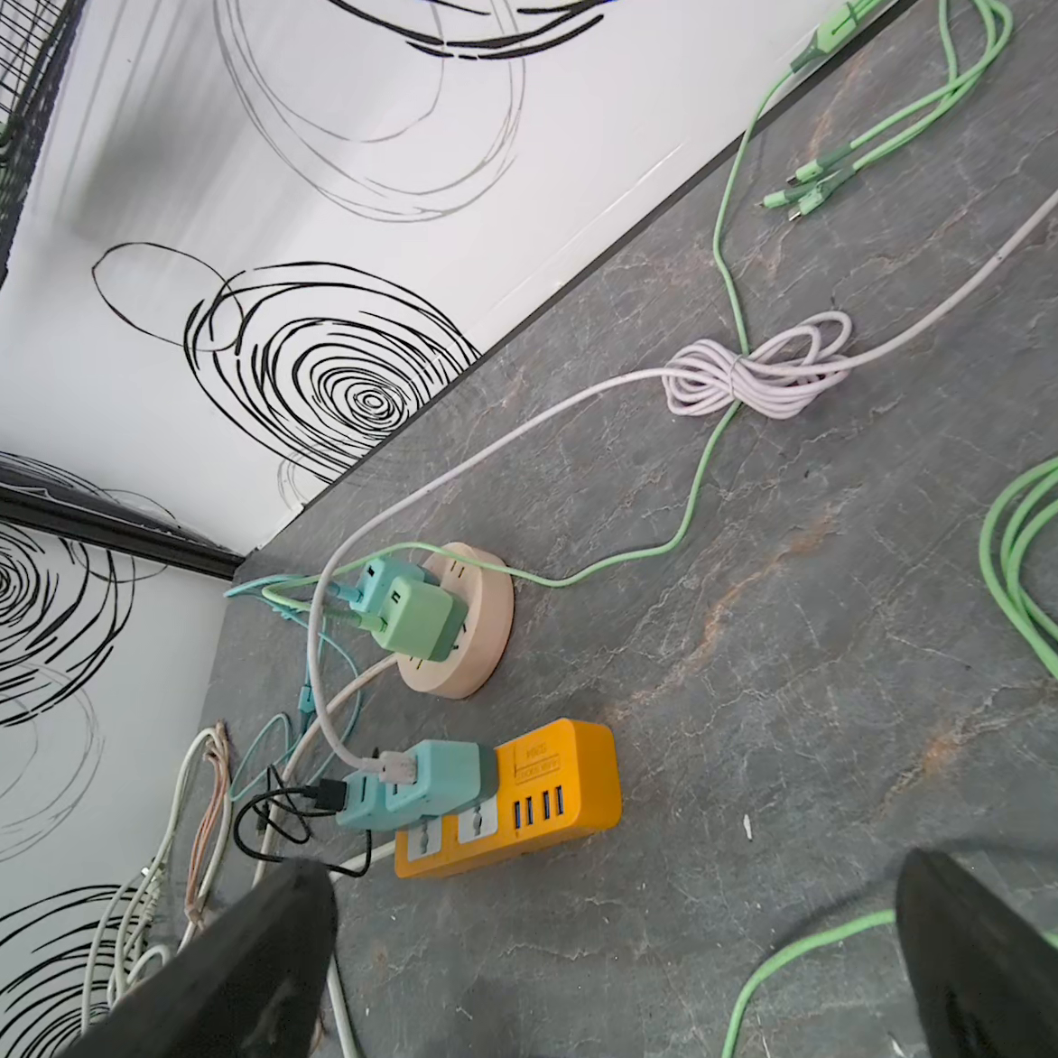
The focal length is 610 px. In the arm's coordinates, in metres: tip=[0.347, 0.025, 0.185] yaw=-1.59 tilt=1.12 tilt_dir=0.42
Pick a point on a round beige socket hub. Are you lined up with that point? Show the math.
Round beige socket hub: pixel (463, 619)
Spot straight below the gripper: (933, 877)
Gap right in the image ≈ -0.248 m
Gap up in the image ≈ 0.141 m
Image right, in the arm's axes = (cos(yaw), sin(yaw)) = (cos(-1.59), sin(-1.59)) = (-0.019, -1.000)
Image up, in the arm's axes = (-sin(yaw), cos(yaw)) = (1.000, -0.019)
Move = gap right × image right + gap up × image up = -0.248 × (-0.019, -1.000) + 0.141 × (1.000, -0.019) = (0.146, 0.245) m
Target = tip + move = (0.347, 0.025) + (0.146, 0.245) = (0.493, 0.270) m
Length of the move = √(0.146² + 0.245²) = 0.285 m
Lined up (within 0.02 m)? 0.285 ≥ 0.02, so no
